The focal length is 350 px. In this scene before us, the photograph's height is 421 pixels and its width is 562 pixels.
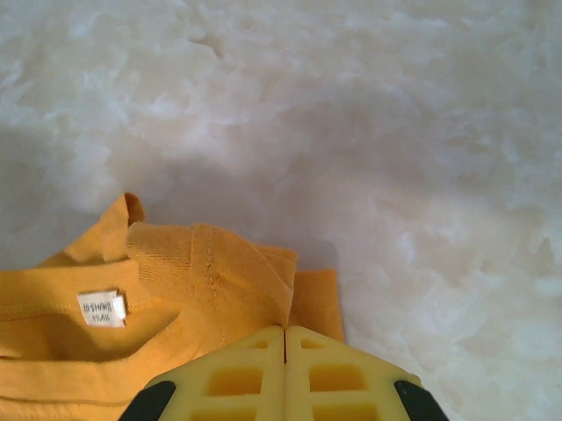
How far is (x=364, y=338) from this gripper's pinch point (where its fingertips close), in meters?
0.118

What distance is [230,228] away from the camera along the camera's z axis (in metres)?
0.213

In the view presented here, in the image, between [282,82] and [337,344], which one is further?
[282,82]

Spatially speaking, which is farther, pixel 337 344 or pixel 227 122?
pixel 227 122

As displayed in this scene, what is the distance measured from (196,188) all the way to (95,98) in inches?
3.92

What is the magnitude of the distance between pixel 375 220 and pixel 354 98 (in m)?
0.077

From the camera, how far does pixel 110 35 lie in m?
0.242

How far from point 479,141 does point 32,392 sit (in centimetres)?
27.5

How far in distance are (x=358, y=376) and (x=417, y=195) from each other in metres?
0.156

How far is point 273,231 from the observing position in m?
0.210

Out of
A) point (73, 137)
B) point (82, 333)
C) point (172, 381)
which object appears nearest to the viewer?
point (172, 381)

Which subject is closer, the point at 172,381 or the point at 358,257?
the point at 172,381

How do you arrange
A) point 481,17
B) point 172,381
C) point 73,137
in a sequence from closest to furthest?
point 172,381 → point 481,17 → point 73,137

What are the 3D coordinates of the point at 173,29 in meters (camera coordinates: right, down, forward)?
(-0.075, -0.128, 0.237)

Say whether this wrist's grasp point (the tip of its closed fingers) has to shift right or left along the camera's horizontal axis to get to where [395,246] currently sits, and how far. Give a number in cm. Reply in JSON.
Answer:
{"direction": "right", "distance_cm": 6.6}

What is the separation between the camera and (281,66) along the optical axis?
224 millimetres

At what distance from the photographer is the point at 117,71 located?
238 mm

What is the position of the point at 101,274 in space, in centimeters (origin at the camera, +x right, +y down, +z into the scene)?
(-9.0, 3.0, 17.2)

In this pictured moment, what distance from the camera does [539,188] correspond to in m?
0.195

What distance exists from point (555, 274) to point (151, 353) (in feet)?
0.705

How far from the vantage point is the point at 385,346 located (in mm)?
194

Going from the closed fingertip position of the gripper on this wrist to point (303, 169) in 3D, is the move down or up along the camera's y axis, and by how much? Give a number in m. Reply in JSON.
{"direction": "up", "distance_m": 0.063}

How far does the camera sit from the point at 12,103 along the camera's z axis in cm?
24.4

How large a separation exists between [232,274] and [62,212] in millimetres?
175

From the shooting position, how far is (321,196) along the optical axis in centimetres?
20.9

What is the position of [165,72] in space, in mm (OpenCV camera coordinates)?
(-79, -96, 233)

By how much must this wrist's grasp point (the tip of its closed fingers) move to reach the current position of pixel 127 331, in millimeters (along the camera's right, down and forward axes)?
(-77, 24, 78)
